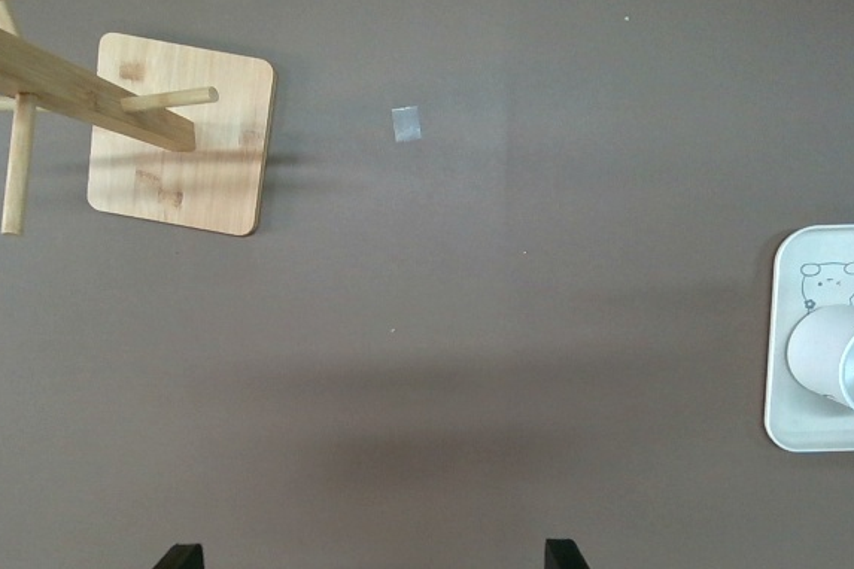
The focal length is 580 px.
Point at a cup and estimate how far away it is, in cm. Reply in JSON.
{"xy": [838, 344], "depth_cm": 51.3}
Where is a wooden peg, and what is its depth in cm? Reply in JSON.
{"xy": [198, 96], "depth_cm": 38.1}
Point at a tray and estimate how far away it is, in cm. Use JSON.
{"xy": [824, 264], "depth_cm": 54.0}
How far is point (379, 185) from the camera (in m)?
0.541
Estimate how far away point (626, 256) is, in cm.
54.5
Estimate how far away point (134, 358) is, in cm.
57.4
